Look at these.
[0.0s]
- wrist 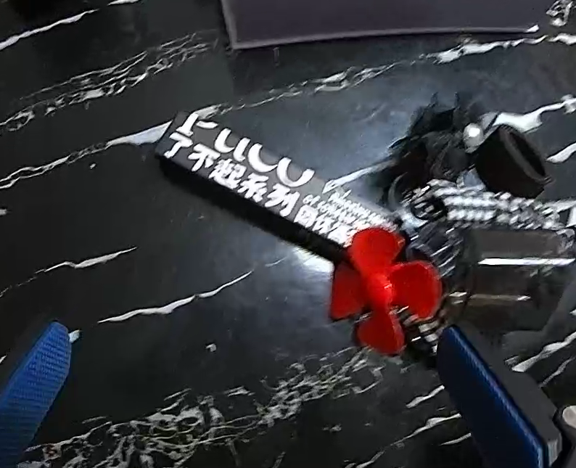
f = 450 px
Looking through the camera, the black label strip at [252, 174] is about twenty centimetres away.
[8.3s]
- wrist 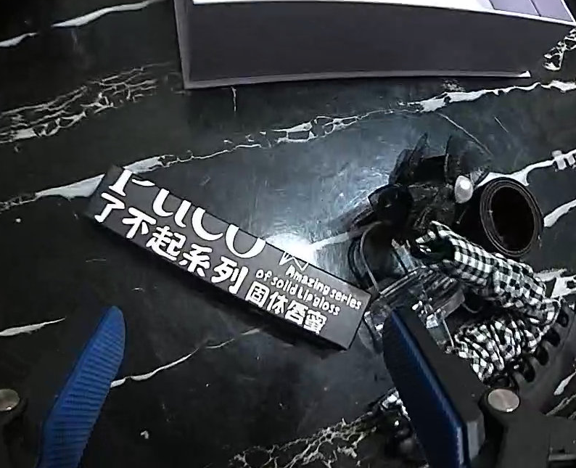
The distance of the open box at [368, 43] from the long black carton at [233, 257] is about twelve centimetres.
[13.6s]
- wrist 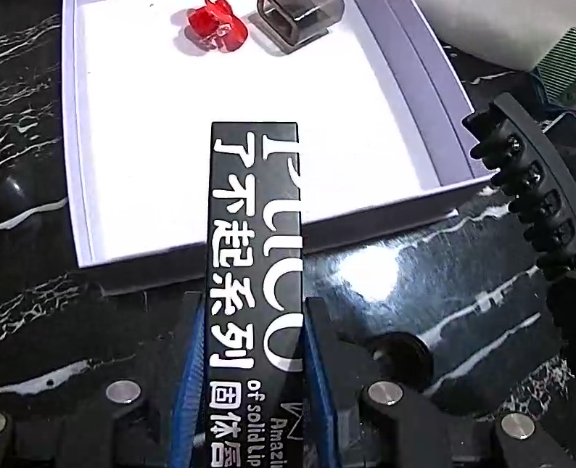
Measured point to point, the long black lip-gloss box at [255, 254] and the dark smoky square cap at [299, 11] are twenty-two centimetres apart.
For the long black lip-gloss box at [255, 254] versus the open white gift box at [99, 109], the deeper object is the open white gift box.
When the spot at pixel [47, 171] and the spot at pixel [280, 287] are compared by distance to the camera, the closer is the spot at pixel [280, 287].
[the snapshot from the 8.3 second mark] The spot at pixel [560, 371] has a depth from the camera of nineteen centimetres.
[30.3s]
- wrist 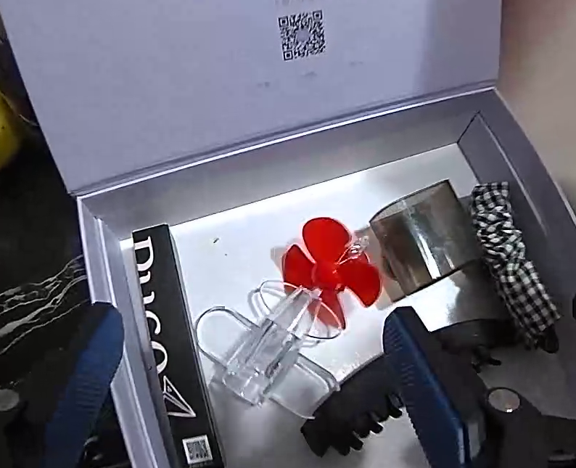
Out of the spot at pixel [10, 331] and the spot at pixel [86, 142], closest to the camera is the spot at pixel [86, 142].
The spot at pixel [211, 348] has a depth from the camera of twenty-one centimetres.
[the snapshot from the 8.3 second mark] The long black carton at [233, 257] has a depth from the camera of seventeen centimetres.
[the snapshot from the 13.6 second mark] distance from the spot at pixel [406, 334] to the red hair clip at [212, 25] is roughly twenty-three centimetres
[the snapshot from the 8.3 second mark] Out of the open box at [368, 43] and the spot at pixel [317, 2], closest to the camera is the spot at pixel [317, 2].
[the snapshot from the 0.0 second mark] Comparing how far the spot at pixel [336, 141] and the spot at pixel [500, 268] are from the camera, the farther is the spot at pixel [336, 141].
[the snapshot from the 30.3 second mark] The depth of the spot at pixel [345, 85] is nineteen centimetres.
